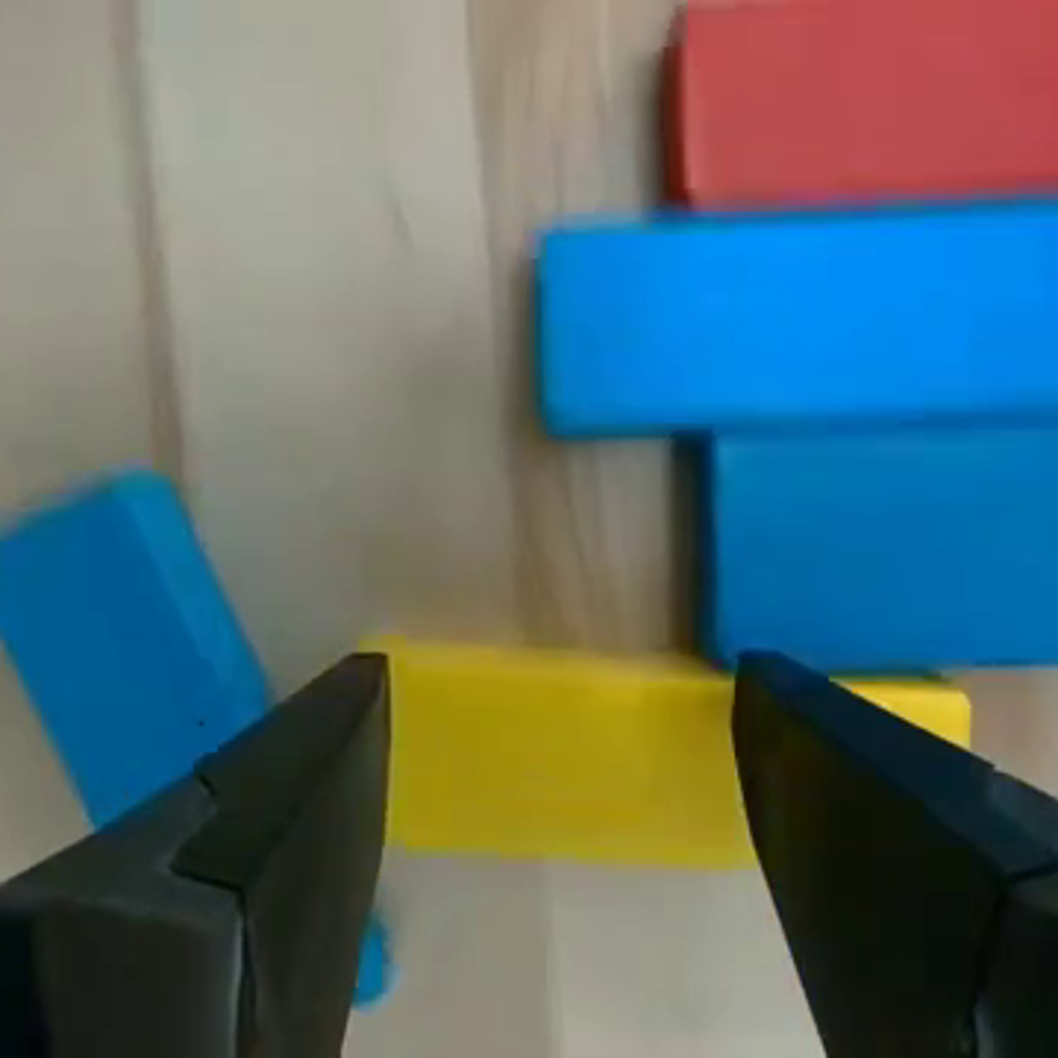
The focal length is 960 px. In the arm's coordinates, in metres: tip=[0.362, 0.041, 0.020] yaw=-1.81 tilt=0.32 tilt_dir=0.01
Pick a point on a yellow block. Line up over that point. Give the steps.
Yellow block: at (512, 721)
Going straight down, the gripper lands at: (560, 681)
Gap right in the picture ≈ -0.006 m
Gap up in the picture ≈ -0.005 m
Picture right, in the arm's axes = (cos(yaw), sin(yaw)) = (cos(-1.81), sin(-1.81)) = (-0.237, -0.972)
Picture up, in the arm's axes = (-sin(yaw), cos(yaw)) = (0.972, -0.237)
Move = gap right * picture right + gap up * picture up = -0.006 * (-0.237, -0.972) + (-0.005) * (0.972, -0.237) = (-0.003, 0.007) m
Target = tip + move = (0.362, 0.041) + (-0.003, 0.007) = (0.359, 0.048) m
Length of the move = sqrt((-0.003)^2 + 0.007^2) = 0.008 m
Lined up before the move (within 0.02 m)? 0.008 < 0.02, so yes
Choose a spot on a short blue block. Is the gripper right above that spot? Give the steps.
Short blue block: at (116, 630)
Going straight down, the gripper lands at: (560, 681)
Gap right in the picture ≈ -0.057 m
Gap up in the picture ≈ 0.006 m
Picture right, in the arm's axes = (cos(yaw), sin(yaw)) = (cos(-1.81), sin(-1.81)) = (-0.237, -0.972)
Picture up, in the arm's axes = (-sin(yaw), cos(yaw)) = (0.972, -0.237)
Move = gap right * picture right + gap up * picture up = -0.057 * (-0.237, -0.972) + 0.006 * (0.972, -0.237) = (0.019, 0.054) m
Target = tip + move = (0.362, 0.041) + (0.019, 0.054) = (0.381, 0.095) m
Length of the move = sqrt(0.019^2 + 0.054^2) = 0.057 m
Lined up (within 0.02 m)? 0.057 >= 0.02, so no
